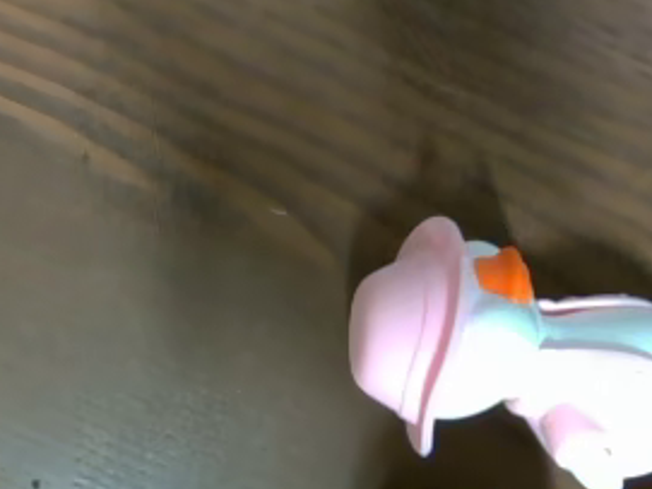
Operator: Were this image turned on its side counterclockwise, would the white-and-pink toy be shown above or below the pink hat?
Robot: above
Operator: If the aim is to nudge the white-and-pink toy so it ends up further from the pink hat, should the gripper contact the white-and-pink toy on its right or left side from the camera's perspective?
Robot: left
